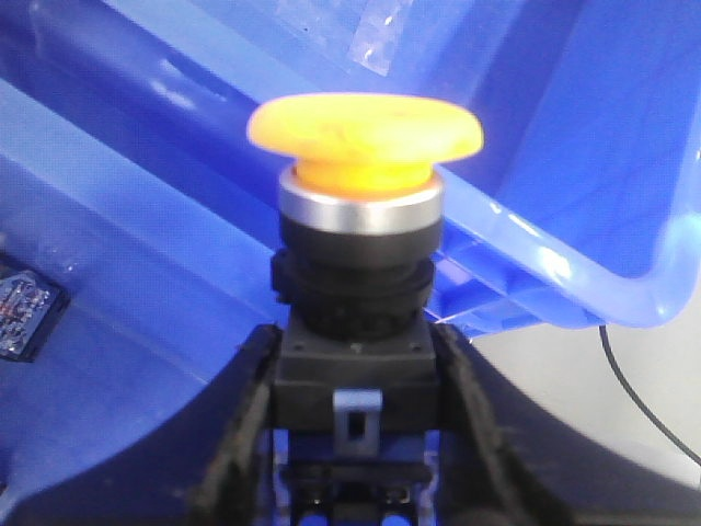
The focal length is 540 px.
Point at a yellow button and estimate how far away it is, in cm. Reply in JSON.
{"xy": [358, 145], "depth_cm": 8.7}
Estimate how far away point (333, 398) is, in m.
0.099
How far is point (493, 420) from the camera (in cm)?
7.8
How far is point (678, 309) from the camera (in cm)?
16.1
